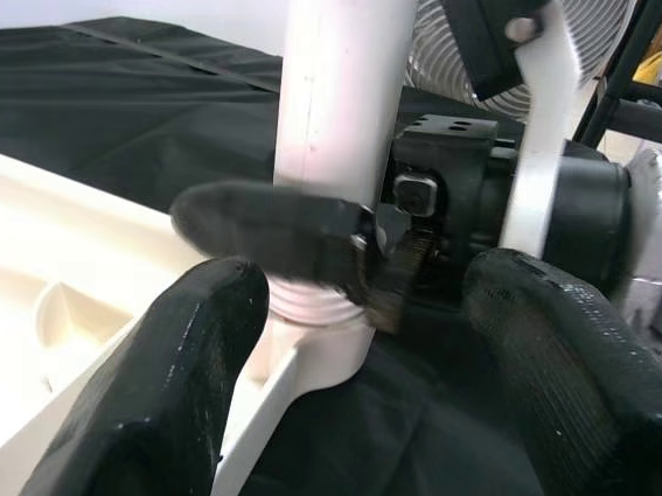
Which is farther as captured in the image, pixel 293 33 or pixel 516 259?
pixel 293 33

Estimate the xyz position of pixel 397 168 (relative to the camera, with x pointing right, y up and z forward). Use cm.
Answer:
(1.9, 2.4, 13.9)

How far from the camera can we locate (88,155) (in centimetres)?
29.4

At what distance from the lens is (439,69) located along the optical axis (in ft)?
1.82

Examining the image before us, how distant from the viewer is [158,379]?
0.193 feet

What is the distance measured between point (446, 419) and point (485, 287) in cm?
10.6

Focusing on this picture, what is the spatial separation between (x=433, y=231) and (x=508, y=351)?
0.06m

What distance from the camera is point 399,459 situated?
164 millimetres

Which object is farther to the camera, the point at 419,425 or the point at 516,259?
the point at 419,425

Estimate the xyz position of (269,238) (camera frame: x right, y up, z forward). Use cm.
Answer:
(-1.7, 0.2, 12.5)

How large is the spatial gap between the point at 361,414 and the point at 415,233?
0.08 m

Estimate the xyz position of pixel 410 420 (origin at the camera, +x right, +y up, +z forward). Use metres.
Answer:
(0.029, -0.065, 0.176)

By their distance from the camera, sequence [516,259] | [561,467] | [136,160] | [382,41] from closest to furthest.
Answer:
[561,467]
[516,259]
[382,41]
[136,160]

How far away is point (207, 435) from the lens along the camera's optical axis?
0.215 feet

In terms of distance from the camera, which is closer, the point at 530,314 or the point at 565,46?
the point at 530,314

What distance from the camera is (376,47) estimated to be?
0.12 m

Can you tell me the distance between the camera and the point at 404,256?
0.13 metres

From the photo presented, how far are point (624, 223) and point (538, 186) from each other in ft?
0.08

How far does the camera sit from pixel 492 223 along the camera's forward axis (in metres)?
0.13

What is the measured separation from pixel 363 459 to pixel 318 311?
0.05 m

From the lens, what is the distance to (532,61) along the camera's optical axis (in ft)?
0.36

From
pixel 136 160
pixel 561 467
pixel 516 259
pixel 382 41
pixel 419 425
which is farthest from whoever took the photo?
pixel 136 160
